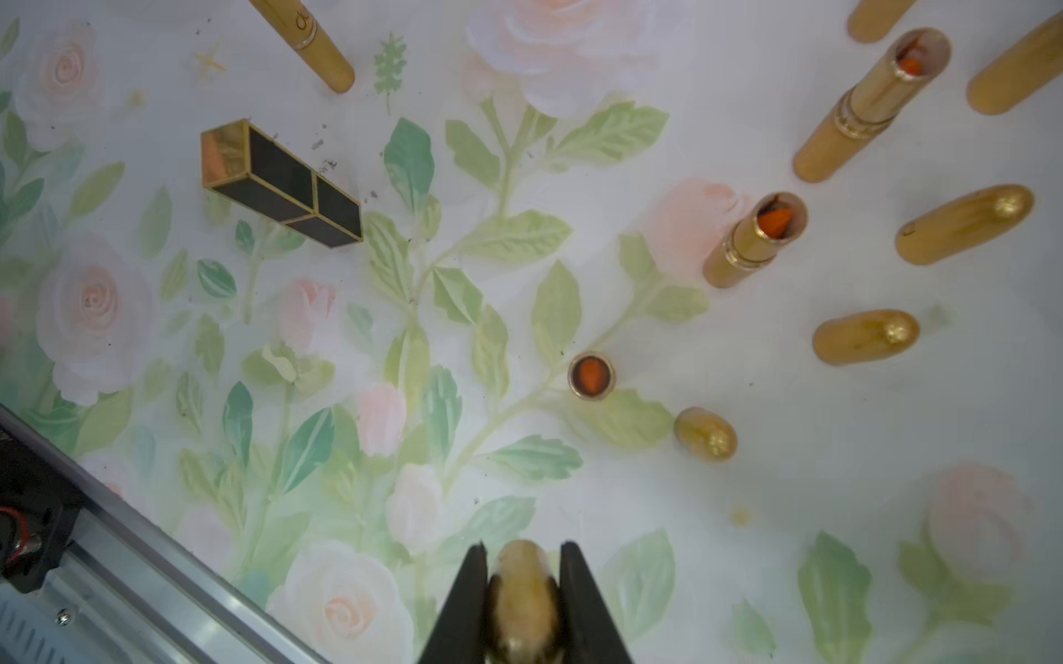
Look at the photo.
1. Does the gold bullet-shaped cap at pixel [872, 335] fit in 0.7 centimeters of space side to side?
No
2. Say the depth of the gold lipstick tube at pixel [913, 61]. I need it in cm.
11.9 centimeters
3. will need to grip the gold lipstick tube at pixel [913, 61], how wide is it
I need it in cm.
1.8 centimeters
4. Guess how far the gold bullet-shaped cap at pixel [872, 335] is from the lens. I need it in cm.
13.9 centimeters
